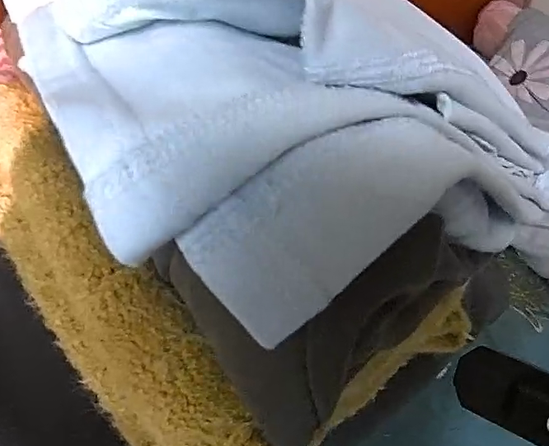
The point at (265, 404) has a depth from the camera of 0.103 metres.
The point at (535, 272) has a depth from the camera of 0.624 metres.
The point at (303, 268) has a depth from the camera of 0.089 metres.
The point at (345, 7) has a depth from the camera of 0.106 metres.
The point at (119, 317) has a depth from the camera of 0.128 metres.
